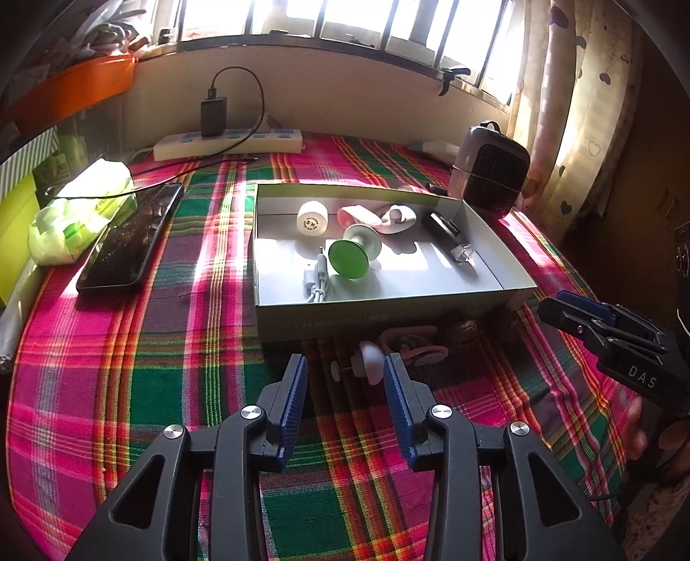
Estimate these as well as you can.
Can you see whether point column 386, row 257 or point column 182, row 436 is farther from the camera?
point column 386, row 257

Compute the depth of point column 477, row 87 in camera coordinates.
approx. 46.9 cm

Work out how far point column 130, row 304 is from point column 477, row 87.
approx. 80.5 cm

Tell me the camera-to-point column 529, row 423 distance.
approx. 14.8 cm

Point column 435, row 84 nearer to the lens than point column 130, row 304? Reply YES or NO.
NO

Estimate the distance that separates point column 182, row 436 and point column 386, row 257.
approx. 21.2 cm

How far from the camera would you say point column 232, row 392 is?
approx. 13.4 cm

